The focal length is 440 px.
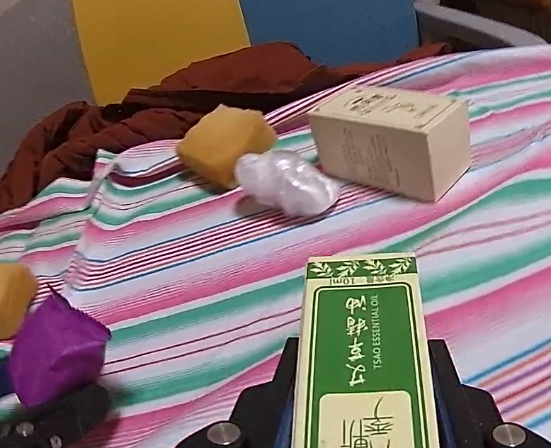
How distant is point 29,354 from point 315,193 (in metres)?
0.18

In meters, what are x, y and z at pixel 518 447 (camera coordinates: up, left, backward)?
(-0.042, -0.043, -0.064)

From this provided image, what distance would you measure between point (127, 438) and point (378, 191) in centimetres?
20.7

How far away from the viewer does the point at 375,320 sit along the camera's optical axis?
103 mm

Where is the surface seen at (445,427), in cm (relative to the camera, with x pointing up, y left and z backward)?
(-4.2, -3.3, -7.7)

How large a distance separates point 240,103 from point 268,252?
29.5cm

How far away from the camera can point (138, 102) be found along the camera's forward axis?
22.43 inches

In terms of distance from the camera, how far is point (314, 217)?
0.27 meters

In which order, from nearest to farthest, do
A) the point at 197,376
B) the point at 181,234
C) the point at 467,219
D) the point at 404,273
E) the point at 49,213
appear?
the point at 404,273
the point at 197,376
the point at 467,219
the point at 181,234
the point at 49,213

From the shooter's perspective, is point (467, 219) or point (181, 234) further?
point (181, 234)

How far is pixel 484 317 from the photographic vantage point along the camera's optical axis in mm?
167

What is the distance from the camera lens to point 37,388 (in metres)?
0.14

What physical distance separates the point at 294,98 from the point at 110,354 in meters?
0.34

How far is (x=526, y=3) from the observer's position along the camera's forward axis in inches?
27.87

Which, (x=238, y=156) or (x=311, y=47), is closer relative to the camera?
(x=238, y=156)

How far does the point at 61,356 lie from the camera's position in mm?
146

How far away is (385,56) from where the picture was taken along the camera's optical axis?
891 millimetres

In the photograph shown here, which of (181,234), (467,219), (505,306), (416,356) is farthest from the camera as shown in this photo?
(181,234)

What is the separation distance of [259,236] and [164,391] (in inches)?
4.63

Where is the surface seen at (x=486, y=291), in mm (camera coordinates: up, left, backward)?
(-31, -94, -177)

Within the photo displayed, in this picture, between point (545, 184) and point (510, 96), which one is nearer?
point (545, 184)

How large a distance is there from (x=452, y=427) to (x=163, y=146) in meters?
0.36

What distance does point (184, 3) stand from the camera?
846 millimetres
